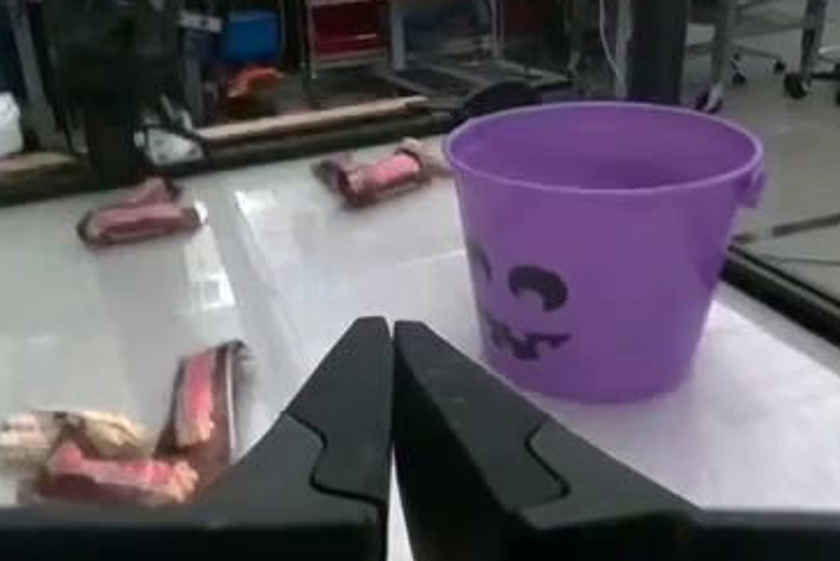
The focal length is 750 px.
> Can you confirm whether the purple bucket at (635, 215) is wider than 5 cm? Return JSON.
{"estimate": true}
> In which horizontal direction must the purple bucket at (635, 215) be translated to be centred in the frame? Return JSON.
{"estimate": "left"}
